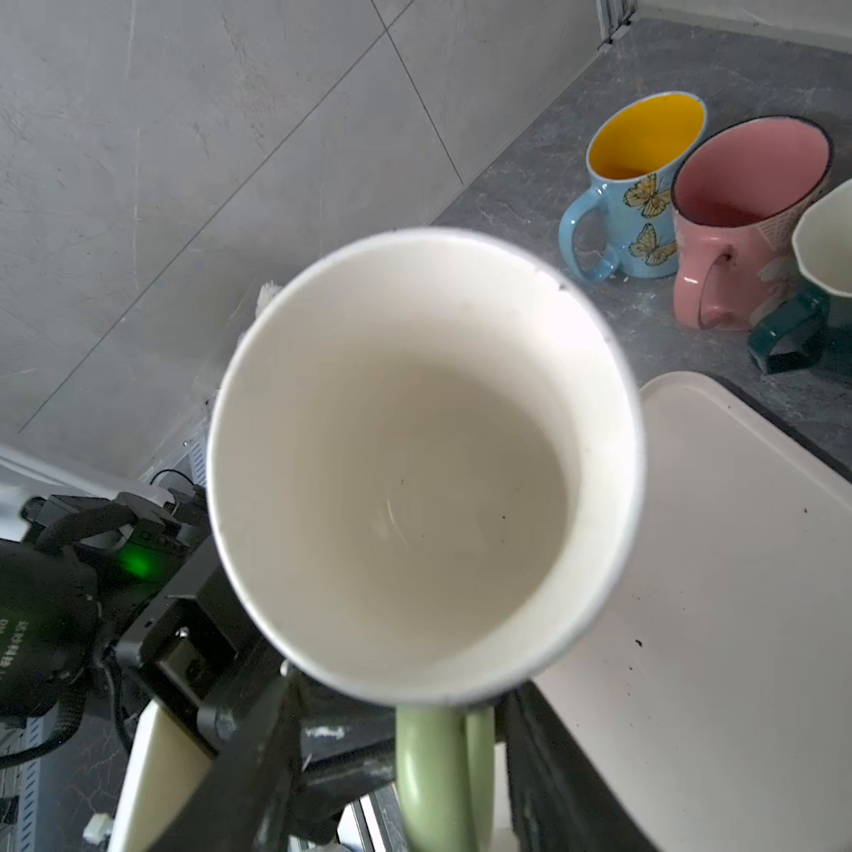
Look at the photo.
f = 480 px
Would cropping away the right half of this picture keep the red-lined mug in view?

No.

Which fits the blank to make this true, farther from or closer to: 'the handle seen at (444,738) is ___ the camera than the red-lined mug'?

Closer to.

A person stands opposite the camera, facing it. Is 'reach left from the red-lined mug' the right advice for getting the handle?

No.

